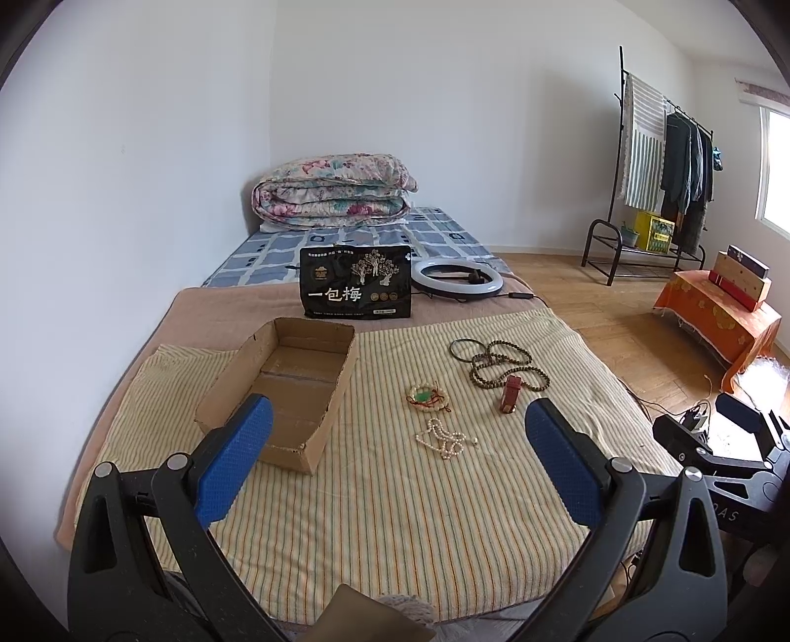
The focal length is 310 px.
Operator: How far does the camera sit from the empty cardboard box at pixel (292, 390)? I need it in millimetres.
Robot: 446 mm
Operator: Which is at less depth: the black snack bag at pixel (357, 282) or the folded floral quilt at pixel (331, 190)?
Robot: The black snack bag
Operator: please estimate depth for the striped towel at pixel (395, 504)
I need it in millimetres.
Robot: 301 mm
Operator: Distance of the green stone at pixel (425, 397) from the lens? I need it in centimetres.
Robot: 45.3 cm
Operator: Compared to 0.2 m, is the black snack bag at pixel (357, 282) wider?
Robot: No
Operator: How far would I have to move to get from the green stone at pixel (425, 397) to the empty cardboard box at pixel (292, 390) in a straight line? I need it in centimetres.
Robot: 20.9 cm
